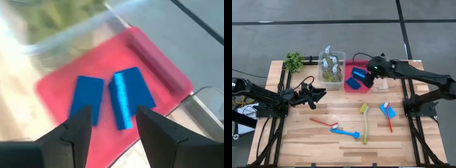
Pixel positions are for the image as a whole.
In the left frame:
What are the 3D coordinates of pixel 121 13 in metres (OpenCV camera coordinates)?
(0.014, -0.115, 0.247)

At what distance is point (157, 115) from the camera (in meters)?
0.088

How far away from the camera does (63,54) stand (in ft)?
0.937

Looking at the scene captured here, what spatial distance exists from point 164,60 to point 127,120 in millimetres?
165

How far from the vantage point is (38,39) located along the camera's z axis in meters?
0.213

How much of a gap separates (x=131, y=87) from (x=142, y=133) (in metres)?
0.259

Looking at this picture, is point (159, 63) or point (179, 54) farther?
point (179, 54)

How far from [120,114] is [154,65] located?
0.152 meters

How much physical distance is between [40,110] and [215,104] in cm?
37.2

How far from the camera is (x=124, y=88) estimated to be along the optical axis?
0.349 metres

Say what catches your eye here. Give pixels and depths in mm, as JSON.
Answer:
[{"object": "red tray", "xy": [155, 60], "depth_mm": 362}]

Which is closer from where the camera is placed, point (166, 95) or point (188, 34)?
point (166, 95)

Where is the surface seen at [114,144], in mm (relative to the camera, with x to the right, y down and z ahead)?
(4, 124, 311)

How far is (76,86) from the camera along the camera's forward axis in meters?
0.329

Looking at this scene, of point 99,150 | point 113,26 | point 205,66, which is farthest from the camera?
point 205,66

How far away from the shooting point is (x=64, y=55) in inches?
11.44

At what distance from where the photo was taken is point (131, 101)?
0.341m

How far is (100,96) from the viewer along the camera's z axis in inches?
13.00
